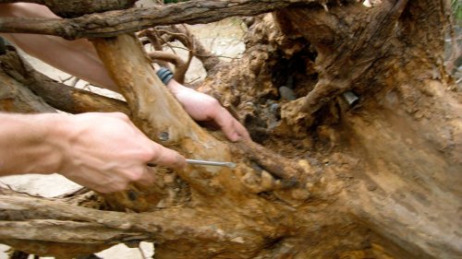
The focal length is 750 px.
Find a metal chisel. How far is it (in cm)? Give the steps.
Pixel: (205, 163)
Edge pixels: (148, 163), (235, 164)
Apparent size = √((235 − 148)² + (164 − 163)²) = 87 px
True size ≈ 10.0 cm
Distance = focal length × true size / apparent size = 750 × 10.0 / 87 = 86.2 cm
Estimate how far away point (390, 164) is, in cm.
95.5
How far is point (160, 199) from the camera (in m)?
0.929
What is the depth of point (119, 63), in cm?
84.8
